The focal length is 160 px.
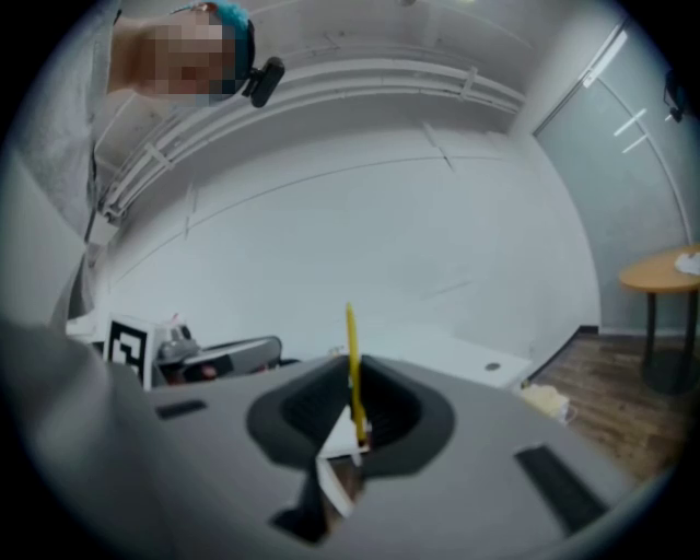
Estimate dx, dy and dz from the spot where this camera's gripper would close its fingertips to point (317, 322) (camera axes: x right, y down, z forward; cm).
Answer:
(-21.9, 24.4, 88.3)

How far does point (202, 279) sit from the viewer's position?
1043 mm

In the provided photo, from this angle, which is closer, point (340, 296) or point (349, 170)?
point (340, 296)

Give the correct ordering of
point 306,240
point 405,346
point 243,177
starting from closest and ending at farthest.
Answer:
1. point 405,346
2. point 306,240
3. point 243,177

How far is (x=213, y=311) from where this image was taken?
1.007 meters

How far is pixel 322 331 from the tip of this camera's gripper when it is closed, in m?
0.945

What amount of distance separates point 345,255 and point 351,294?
255 mm

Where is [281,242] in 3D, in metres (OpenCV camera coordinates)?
(-0.499, -0.225, 1.068)

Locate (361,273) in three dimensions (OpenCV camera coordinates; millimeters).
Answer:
(48, -5, 1027)

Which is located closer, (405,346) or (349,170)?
(405,346)

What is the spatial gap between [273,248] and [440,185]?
134.4 cm

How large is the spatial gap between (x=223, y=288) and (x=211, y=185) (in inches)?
44.07

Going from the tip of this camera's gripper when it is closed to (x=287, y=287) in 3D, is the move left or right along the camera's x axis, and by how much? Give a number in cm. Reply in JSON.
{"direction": "left", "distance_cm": 42.9}

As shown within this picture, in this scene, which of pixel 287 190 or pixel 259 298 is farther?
pixel 287 190

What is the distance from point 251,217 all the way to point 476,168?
199.6cm

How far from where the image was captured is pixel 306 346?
0.970 meters

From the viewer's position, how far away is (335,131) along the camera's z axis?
1.271 metres

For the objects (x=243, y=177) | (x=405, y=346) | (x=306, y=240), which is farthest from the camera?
(x=243, y=177)

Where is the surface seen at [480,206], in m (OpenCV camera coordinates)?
(1.037, -0.561, 1.088)

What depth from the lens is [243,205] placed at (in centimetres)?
112.2

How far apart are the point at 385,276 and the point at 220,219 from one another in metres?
1.402

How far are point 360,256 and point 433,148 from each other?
1.240 metres

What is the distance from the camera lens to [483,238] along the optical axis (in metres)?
1.046

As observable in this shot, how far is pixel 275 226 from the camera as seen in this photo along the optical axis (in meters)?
1.086

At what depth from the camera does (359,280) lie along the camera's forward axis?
40.21 inches

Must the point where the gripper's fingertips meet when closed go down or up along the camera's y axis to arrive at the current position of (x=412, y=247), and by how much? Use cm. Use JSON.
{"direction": "up", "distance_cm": 23.2}

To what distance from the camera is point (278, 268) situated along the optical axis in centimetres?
104.2
